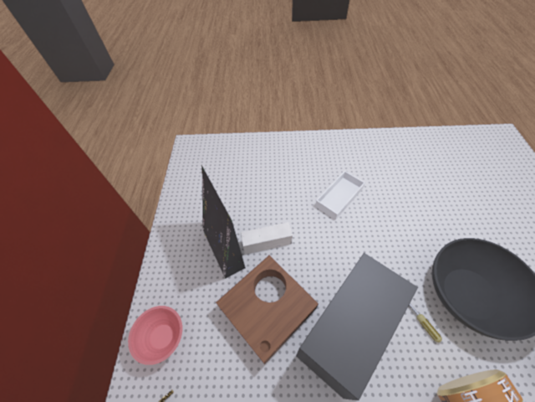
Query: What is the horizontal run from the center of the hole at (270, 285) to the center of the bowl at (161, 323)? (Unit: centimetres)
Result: ~18.5 cm
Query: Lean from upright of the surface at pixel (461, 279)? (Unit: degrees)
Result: ~90°
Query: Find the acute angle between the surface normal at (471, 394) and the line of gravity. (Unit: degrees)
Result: ~35°
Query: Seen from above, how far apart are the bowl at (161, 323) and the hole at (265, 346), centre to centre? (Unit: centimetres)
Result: ~16.5 cm
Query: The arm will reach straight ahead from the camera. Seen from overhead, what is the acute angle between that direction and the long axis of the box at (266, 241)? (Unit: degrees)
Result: ~81°
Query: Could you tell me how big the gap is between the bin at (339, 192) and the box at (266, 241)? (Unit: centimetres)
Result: ~8.0 cm
